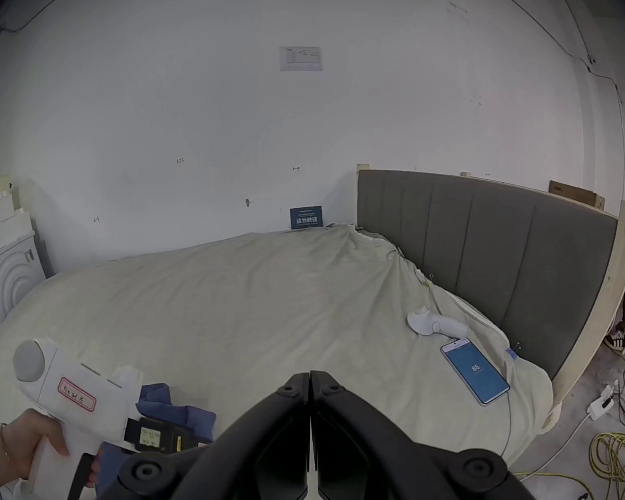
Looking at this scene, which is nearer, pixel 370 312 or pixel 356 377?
pixel 356 377

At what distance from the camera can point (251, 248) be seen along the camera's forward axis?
3.269 ft

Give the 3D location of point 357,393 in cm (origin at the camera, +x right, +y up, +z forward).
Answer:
(7.3, -22.9, 32.5)

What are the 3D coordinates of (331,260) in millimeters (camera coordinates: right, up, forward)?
(65, -34, 785)

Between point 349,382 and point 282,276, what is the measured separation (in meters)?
0.419

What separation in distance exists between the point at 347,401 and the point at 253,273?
702 millimetres

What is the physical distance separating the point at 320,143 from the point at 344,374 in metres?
1.135

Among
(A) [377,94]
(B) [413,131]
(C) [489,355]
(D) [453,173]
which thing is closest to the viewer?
(C) [489,355]

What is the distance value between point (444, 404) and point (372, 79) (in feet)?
4.864

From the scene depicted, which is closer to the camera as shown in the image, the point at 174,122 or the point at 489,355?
the point at 489,355

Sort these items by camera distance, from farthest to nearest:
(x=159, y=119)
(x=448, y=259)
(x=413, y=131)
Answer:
(x=413, y=131)
(x=159, y=119)
(x=448, y=259)

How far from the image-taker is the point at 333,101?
3.656ft

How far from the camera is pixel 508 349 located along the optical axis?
0.313 metres

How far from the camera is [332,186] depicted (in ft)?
4.168

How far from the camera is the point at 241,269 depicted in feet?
2.555

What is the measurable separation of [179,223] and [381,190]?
104.3 cm

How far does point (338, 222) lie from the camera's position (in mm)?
1340

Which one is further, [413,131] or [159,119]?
[413,131]

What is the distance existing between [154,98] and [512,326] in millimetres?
1673

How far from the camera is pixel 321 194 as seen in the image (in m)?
1.273

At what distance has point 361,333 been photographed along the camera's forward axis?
451mm

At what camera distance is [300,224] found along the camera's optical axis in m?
1.303

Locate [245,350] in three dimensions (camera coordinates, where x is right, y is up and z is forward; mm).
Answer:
(-135, -199, 429)
